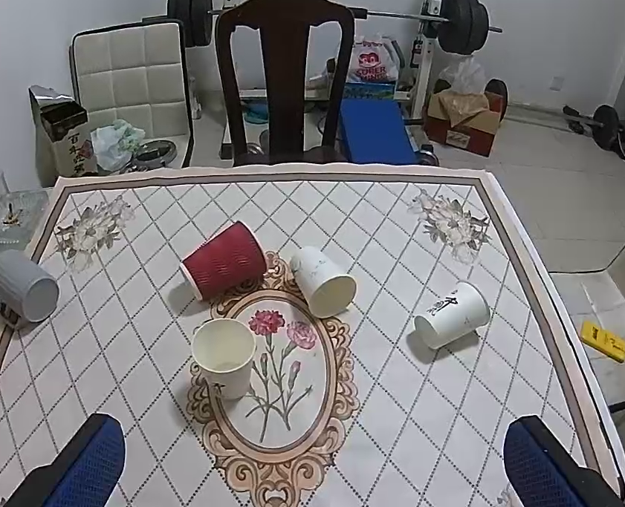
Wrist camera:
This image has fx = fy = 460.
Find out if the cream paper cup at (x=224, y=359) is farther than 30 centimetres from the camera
yes

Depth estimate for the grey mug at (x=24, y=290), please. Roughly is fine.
approximately 56 centimetres

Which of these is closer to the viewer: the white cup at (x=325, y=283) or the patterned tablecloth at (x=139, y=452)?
the patterned tablecloth

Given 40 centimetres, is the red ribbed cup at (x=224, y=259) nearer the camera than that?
no

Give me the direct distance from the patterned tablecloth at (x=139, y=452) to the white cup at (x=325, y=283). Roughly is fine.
approximately 32 centimetres

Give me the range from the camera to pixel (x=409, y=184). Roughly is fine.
approximately 87 centimetres

